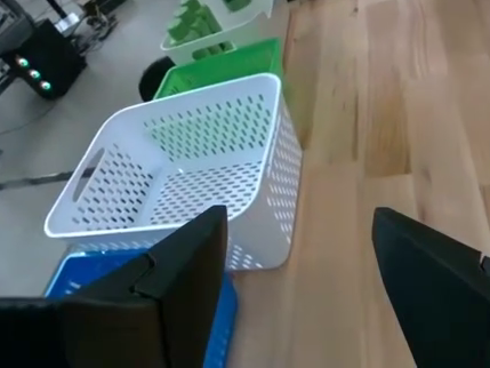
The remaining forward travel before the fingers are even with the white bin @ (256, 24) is 352 mm.
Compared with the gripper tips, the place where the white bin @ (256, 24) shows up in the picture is higher.
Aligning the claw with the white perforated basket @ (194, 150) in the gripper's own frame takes 91 mm left and 64 mm down.
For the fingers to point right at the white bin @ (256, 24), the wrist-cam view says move up.
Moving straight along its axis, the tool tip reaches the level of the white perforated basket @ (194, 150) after 279 mm.
